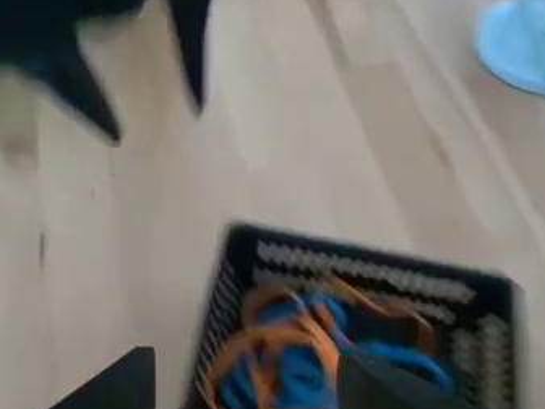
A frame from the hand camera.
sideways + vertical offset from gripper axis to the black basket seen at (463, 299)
Right 0.127m and down 0.051m.
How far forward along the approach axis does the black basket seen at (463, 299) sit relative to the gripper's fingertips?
0.163m.
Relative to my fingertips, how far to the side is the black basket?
Right 0.127m.
